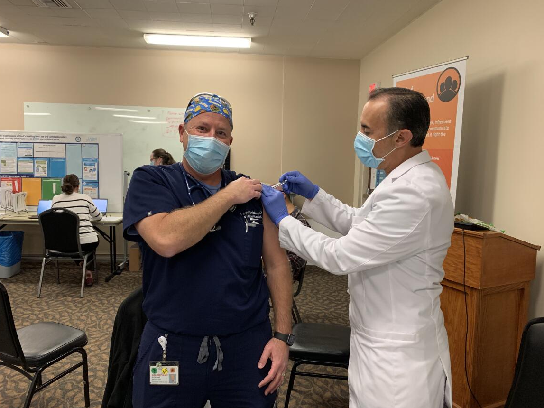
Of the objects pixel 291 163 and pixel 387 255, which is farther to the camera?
pixel 291 163

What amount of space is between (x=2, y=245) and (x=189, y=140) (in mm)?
4294

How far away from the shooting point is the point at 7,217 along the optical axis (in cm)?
430

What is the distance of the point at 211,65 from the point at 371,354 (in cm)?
467

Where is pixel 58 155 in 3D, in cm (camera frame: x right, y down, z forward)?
(-278, -63, 481)

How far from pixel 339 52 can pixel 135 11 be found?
256 centimetres

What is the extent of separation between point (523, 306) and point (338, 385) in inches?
48.2

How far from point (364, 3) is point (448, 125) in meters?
1.44

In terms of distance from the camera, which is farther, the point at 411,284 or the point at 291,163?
the point at 291,163

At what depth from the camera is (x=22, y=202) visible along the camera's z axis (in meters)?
4.73

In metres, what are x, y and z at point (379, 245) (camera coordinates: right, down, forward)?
(0.34, 0.13, 1.16)

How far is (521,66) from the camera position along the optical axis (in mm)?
2326

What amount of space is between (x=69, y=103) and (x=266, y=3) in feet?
10.4

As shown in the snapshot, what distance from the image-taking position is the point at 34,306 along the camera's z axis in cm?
359

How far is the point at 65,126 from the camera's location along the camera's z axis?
198 inches

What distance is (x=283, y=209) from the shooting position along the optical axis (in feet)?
4.25

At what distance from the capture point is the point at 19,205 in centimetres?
468

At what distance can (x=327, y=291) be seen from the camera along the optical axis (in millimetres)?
4248

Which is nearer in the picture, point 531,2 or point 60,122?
point 531,2

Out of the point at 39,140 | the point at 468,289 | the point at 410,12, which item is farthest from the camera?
the point at 39,140

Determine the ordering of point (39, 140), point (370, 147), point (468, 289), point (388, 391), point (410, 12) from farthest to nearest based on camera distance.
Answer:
1. point (39, 140)
2. point (410, 12)
3. point (468, 289)
4. point (370, 147)
5. point (388, 391)

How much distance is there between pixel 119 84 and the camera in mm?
5007

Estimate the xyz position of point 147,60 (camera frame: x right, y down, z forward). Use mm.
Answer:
(-1687, -1940, 4995)
